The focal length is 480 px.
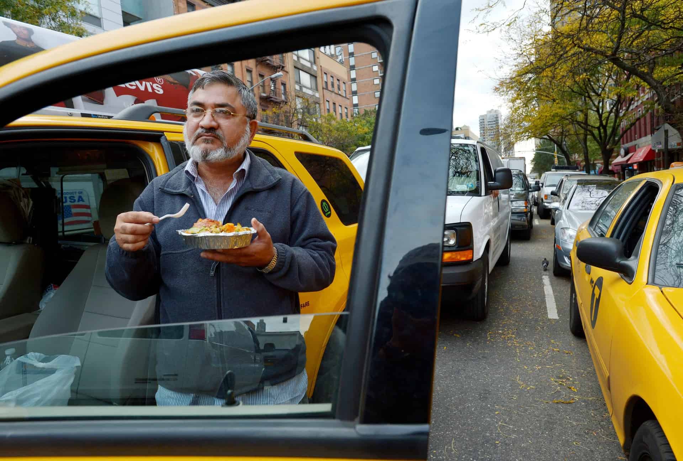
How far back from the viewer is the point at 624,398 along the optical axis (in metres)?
2.27

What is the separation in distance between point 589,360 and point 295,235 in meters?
3.81

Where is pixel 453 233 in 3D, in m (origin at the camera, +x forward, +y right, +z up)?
(4.95, 1.14, -0.03)

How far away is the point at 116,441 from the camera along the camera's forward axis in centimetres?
101

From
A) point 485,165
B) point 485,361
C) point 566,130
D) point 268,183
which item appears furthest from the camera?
point 566,130

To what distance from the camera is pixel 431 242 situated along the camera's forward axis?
3.08 ft

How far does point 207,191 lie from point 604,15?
11.5m

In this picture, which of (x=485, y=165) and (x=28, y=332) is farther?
(x=485, y=165)

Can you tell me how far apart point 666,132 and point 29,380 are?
17.7 meters

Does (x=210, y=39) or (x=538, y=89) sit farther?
(x=538, y=89)

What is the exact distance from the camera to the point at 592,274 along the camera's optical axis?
3.63 meters

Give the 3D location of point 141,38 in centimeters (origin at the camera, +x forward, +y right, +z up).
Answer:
(106, -44, 42)

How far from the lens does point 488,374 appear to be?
14.1ft

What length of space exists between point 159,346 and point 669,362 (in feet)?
5.93

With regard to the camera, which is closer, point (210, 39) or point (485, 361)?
point (210, 39)

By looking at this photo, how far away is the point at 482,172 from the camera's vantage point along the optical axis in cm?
607

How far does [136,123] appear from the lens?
2.45 metres

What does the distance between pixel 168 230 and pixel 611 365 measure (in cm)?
238

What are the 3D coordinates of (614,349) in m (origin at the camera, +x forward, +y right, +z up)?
(2.55, 1.44, -0.63)

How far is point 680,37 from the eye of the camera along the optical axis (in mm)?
10336

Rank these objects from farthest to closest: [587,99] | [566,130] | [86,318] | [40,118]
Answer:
1. [566,130]
2. [587,99]
3. [86,318]
4. [40,118]

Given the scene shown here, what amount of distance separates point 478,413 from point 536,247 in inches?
346

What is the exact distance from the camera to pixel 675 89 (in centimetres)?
1530
